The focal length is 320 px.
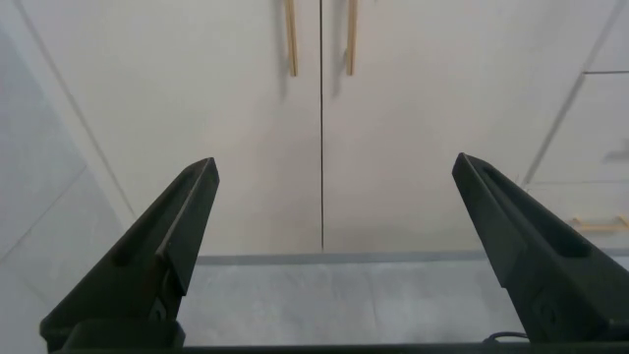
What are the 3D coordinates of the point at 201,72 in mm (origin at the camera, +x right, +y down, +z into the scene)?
(-157, -158, 447)

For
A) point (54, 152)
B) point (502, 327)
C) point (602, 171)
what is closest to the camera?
point (54, 152)

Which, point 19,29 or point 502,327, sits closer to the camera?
point 19,29

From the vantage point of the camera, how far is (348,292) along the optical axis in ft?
2.50

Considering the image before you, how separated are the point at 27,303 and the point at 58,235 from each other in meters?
0.10

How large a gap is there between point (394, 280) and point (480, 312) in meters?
0.20

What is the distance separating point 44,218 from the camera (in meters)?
0.47

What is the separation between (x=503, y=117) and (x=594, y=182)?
0.28 meters

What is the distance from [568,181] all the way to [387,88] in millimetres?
427

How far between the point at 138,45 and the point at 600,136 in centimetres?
74.7

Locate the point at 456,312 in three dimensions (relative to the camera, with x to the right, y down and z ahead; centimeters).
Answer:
(33.3, 29.8, 72.3)

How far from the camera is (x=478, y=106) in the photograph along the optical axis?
48.4 cm

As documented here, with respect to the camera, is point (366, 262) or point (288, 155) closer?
point (288, 155)

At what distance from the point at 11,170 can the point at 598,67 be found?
832 mm

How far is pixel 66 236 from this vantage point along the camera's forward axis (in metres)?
0.50

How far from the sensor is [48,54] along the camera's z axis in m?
0.43

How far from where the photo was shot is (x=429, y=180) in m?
0.58

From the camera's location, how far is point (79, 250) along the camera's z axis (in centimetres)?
52.7

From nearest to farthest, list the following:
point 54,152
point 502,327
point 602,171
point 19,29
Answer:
point 19,29, point 54,152, point 602,171, point 502,327

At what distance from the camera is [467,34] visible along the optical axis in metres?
0.42

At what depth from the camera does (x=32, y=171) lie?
44.4 centimetres

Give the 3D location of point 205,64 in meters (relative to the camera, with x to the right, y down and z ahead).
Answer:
(-0.149, -0.166, 0.440)

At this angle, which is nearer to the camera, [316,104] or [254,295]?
[316,104]
